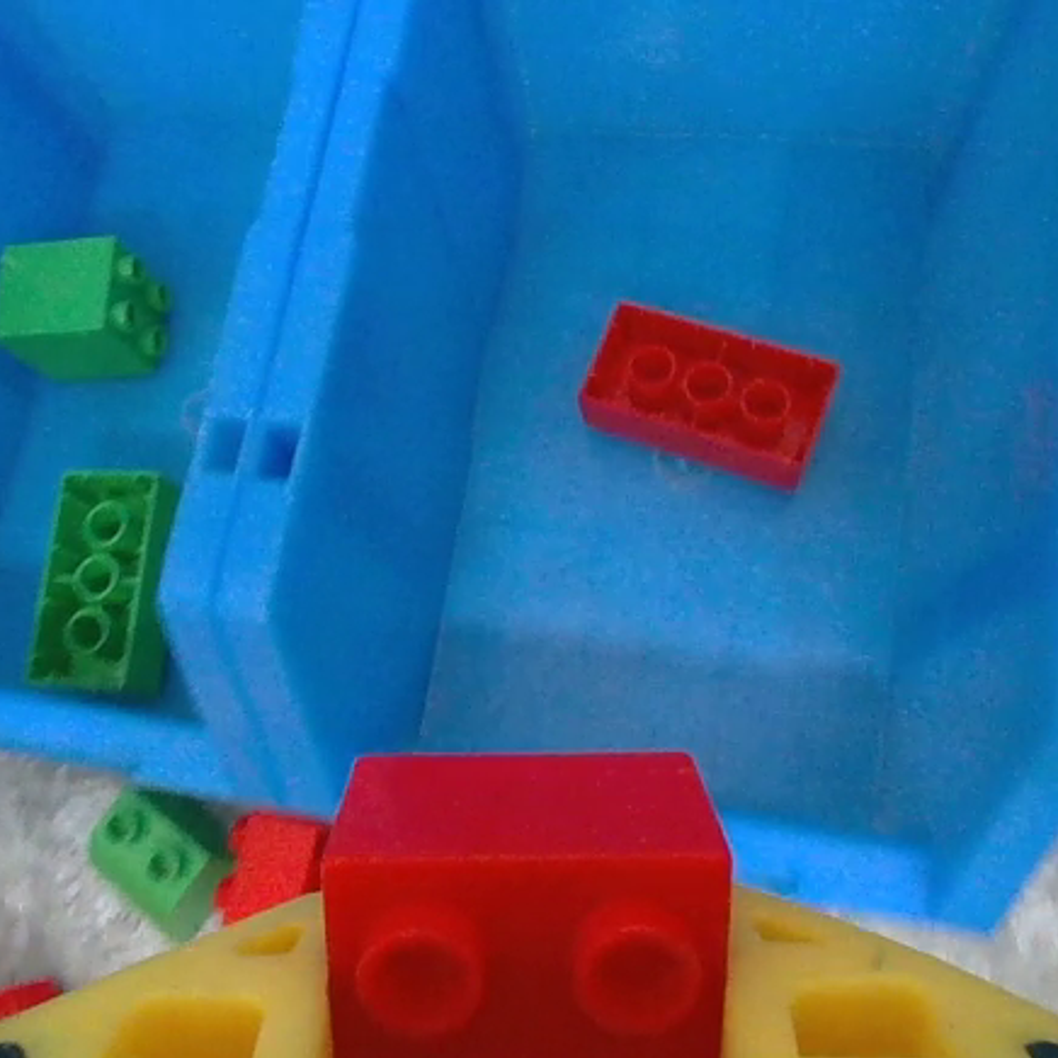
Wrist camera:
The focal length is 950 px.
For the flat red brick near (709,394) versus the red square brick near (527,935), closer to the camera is the red square brick.
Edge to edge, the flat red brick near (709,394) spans 37 millimetres.
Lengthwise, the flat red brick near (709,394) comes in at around 64 millimetres.
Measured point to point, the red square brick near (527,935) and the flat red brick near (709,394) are 214 millimetres apart.
